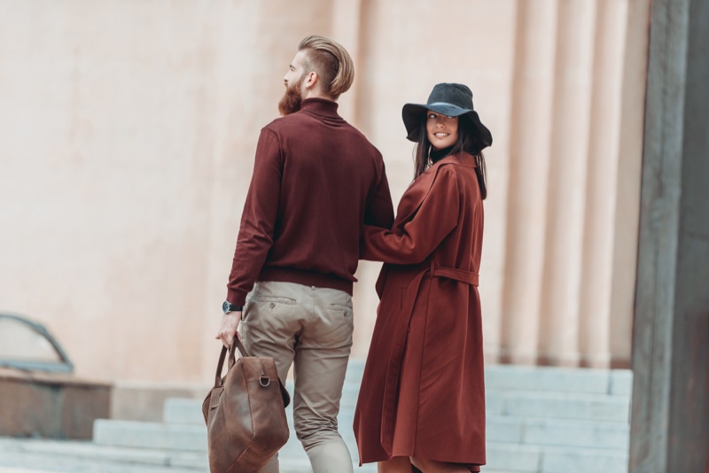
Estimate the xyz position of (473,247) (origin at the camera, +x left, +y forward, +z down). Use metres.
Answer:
(-0.46, 8.46, 0.04)

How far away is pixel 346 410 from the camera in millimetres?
14070

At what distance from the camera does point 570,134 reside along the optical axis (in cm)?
1598

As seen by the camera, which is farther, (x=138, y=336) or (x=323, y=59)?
(x=138, y=336)

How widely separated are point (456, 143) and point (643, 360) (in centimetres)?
219

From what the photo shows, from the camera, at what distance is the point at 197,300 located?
18953 millimetres

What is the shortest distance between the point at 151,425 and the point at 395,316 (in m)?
6.71

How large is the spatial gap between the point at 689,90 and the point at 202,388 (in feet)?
28.8

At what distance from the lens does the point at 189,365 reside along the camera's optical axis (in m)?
18.9

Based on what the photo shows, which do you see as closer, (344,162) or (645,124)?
(344,162)

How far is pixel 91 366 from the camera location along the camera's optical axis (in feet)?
63.1

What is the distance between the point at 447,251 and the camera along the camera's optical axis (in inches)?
328

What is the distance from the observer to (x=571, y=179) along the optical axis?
15984 mm

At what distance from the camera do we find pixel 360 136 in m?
8.30

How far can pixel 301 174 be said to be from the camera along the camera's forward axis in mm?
7910

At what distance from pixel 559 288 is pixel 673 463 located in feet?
19.6

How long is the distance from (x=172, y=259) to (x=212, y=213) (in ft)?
3.64

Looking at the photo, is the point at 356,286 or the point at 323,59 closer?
the point at 323,59

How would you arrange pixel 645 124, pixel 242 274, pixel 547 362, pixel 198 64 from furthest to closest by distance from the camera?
1. pixel 198 64
2. pixel 547 362
3. pixel 645 124
4. pixel 242 274

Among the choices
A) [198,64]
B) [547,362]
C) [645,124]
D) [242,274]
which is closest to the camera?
[242,274]

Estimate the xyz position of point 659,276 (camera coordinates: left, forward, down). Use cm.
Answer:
(-140, 1015, 19)

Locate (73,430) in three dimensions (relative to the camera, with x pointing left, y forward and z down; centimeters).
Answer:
(218, 1716, 150)

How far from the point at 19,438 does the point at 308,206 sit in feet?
29.5
